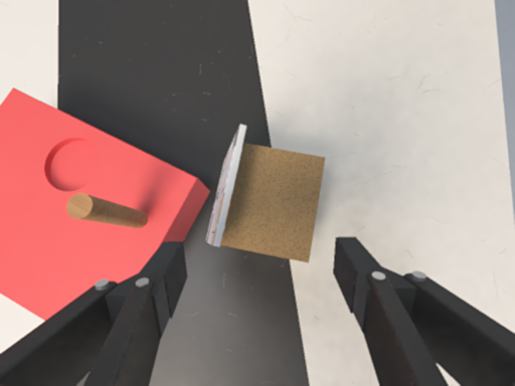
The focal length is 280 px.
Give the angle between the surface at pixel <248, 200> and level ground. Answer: Roughly 0 deg.
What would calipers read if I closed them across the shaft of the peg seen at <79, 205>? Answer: Roughly 1.3 cm.
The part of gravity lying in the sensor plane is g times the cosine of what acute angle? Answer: Roughly 78 deg.
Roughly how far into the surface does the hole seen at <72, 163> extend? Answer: Roughly 0.6 cm.
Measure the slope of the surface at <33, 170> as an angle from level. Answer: Roughly 0 deg.
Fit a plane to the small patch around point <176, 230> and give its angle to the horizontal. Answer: Roughly 90 deg.
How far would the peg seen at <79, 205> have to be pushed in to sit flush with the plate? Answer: Roughly 6.5 cm.
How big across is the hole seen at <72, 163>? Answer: Roughly 4.3 cm.
